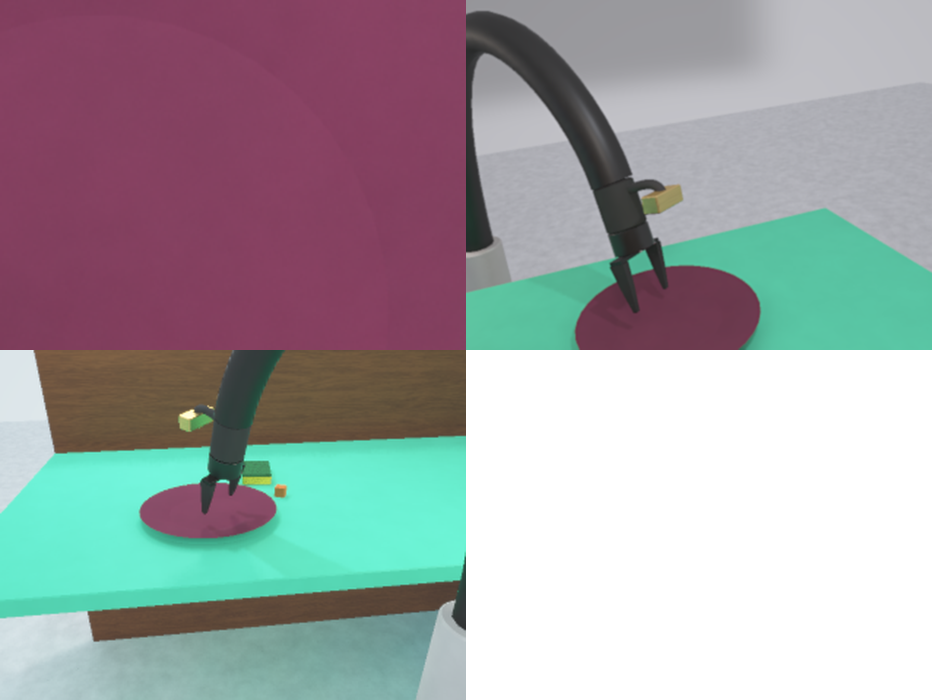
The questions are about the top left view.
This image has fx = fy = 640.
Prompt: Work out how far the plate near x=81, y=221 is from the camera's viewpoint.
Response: 16.0 cm

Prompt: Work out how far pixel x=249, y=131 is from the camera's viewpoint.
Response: 17.4 cm

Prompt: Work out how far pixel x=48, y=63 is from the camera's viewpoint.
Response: 16.3 cm

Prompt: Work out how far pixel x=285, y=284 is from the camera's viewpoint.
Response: 17.2 cm

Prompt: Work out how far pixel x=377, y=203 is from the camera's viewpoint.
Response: 18.0 cm

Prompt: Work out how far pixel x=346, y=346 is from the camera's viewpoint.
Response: 17.4 cm

